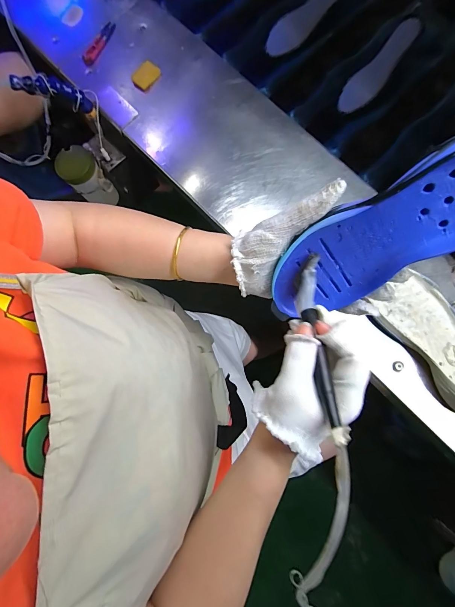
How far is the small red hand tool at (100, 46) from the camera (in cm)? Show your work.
Edge pixels: (114, 23), (85, 65)
Real size across the line of sight ≈ 10.0 cm
Size in the image = √((114 − 85)² + (65 − 23)²) = 51 px
Focal length ≈ 300 px
Distance from the camera = focal length × real size / size in the image = 300 × 10.0 / 51 = 58.8 cm
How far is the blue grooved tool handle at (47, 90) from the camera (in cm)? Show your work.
Edge pixels: (10, 75), (95, 104)
Real size across the line of sight ≈ 15.3 cm
Size in the image = √((95 − 10)² + (104 − 75)²) = 90 px
Distance from the camera = focal length × real size / size in the image = 300 × 15.3 / 90 = 51.0 cm
